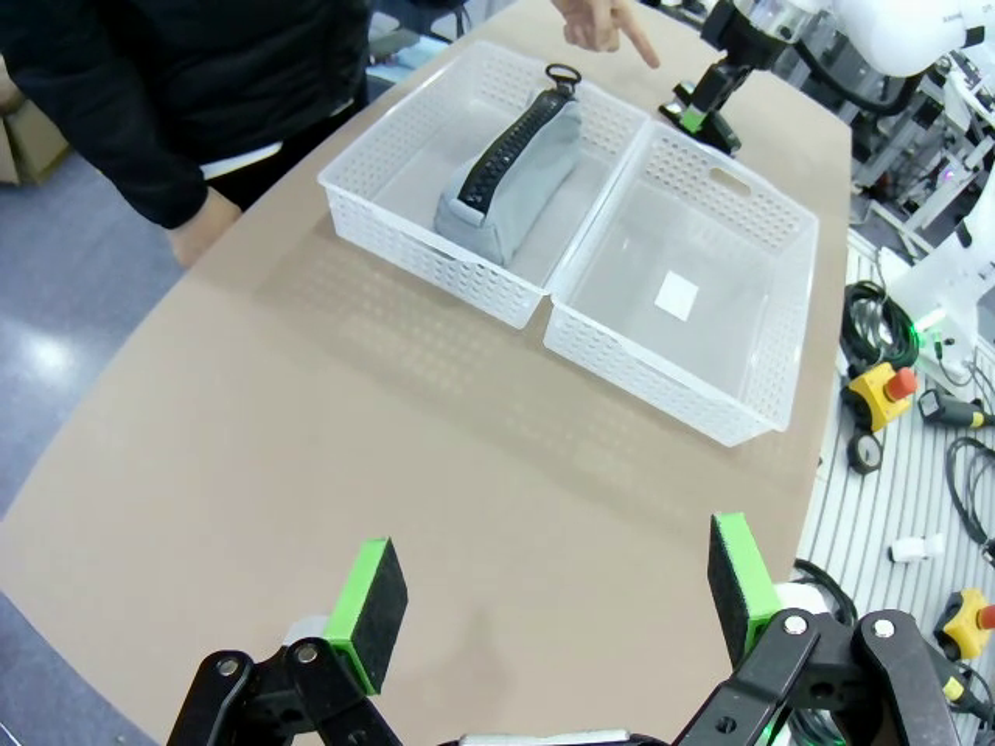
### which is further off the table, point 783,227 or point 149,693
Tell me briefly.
Point 783,227 is higher.

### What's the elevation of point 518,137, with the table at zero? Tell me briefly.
Its height is 9 cm.

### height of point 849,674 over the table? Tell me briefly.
Its height is 33 cm.

